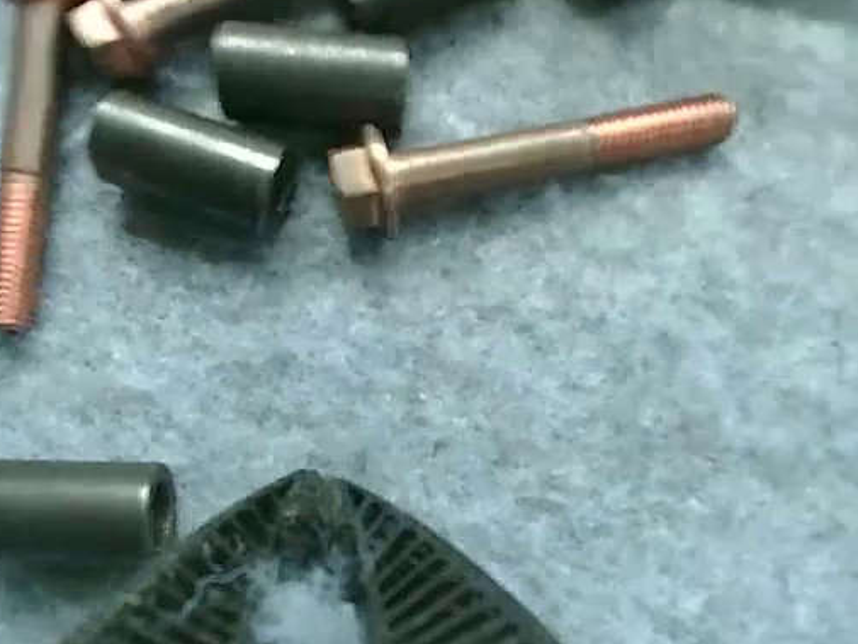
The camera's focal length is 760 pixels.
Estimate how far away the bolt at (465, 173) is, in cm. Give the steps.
Actual size ≈ 6.9 cm
Endpoints: (334, 185), (695, 152)
Apparent size = √((695 − 334)² + (185 − 152)²) = 363 px
Depth = focal length × actual size ÷ apparent size = 760 × 6.9 ÷ 363 = 14.4 cm
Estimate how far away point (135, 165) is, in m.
0.135
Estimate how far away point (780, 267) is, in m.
0.142
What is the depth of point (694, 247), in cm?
14.3
